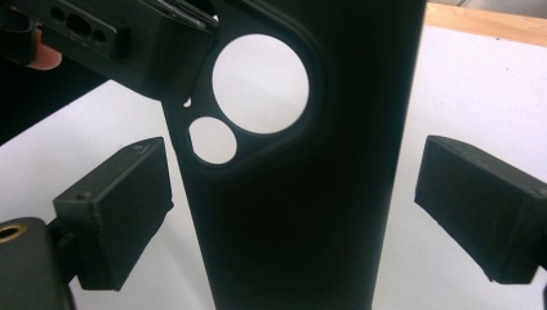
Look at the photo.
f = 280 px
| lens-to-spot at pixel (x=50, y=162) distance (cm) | 33 |
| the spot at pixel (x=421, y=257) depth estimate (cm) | 19 |
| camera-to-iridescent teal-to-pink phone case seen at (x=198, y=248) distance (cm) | Not visible |
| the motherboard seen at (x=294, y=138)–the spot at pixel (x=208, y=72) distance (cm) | Not in the image |
